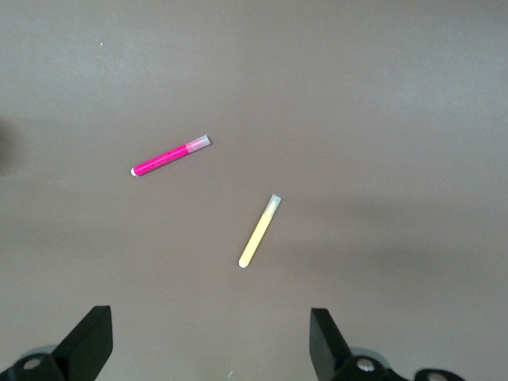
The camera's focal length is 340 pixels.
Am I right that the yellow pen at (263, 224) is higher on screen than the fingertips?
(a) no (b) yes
b

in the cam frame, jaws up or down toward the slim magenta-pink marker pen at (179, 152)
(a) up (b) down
a

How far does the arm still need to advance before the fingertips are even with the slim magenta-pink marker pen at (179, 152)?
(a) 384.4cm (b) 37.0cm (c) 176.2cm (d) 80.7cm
b

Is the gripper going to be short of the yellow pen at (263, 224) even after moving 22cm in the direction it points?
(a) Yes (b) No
a

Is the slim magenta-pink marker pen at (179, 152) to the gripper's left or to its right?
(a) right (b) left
b

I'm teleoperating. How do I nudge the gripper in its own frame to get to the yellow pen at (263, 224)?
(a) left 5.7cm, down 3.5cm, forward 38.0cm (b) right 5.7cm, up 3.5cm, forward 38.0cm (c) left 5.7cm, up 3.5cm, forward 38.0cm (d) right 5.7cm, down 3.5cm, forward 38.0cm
d

